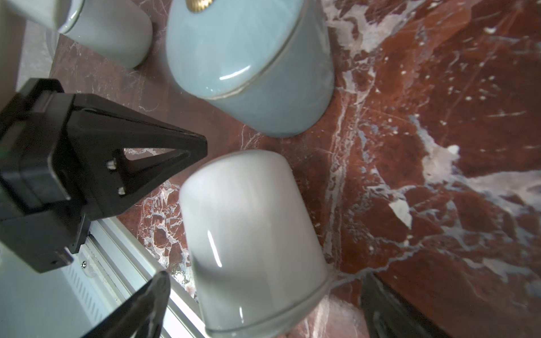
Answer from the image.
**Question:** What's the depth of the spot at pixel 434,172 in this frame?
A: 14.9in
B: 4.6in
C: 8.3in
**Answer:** B

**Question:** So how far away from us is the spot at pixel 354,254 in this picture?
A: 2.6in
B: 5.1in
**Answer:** B

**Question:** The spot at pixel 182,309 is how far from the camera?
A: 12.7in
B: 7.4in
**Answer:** B

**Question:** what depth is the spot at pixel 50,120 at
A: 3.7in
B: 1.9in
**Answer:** A

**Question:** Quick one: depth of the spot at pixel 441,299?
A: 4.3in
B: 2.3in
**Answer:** A

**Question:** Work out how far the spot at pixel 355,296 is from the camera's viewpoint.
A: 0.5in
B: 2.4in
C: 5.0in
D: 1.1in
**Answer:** C

